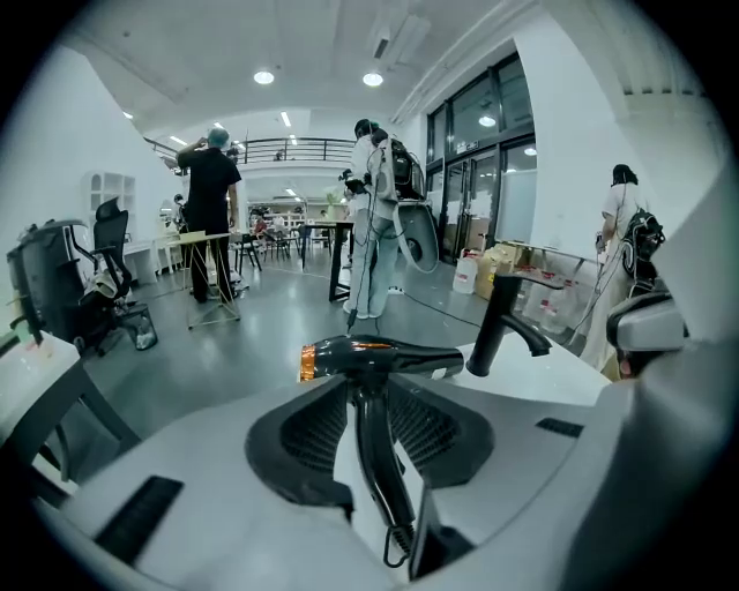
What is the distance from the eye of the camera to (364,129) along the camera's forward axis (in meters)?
0.98

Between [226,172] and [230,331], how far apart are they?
1324 mm

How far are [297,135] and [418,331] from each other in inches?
278.35

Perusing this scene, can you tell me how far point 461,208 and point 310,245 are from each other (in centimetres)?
413.3

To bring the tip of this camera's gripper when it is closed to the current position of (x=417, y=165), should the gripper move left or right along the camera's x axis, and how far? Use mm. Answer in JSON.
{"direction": "right", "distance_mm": 307}

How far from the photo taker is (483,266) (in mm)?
1929

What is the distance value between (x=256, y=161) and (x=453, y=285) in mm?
6944

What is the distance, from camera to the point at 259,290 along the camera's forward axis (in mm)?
1795

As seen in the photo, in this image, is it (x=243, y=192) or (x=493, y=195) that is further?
(x=243, y=192)

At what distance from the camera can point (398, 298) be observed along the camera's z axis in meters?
1.82

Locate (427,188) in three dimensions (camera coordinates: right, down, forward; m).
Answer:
(1.825, -3.015, 4.623)

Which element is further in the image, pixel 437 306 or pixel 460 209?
pixel 460 209

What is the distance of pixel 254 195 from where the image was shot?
5.16 meters

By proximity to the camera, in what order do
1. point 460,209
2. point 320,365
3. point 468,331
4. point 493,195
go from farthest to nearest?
point 460,209
point 493,195
point 468,331
point 320,365

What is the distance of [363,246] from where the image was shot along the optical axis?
116.4 cm

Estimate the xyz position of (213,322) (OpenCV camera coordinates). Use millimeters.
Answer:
(-1219, 270, 1088)

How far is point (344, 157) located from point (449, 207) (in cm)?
391.8

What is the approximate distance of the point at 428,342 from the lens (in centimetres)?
112.7

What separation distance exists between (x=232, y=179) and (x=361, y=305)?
1.58 metres

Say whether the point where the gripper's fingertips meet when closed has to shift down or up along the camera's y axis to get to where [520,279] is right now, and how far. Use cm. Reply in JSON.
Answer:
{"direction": "up", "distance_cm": 6.6}

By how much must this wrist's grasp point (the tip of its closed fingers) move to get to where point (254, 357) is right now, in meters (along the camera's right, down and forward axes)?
(-0.660, 0.346, 0.751)

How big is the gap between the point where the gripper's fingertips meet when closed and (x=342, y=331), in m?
1.12

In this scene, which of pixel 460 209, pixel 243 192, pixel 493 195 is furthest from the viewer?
pixel 243 192

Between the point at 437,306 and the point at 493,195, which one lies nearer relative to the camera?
the point at 437,306

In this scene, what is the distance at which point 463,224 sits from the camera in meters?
3.41

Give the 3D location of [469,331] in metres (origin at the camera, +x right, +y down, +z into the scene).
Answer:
(0.824, 0.349, 1.253)

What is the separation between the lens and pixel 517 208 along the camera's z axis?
2.24 m
